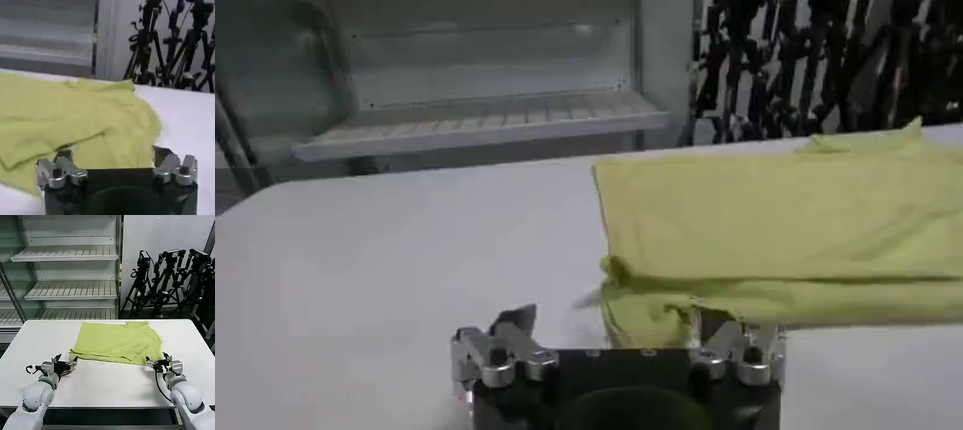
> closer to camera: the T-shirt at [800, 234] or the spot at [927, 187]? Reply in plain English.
The T-shirt at [800, 234] is nearer.
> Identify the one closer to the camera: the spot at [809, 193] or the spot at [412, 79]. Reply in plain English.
The spot at [809, 193] is in front.
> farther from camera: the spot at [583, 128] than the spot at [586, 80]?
No.
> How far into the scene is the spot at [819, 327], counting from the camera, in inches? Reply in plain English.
Roughly 9.2 inches.
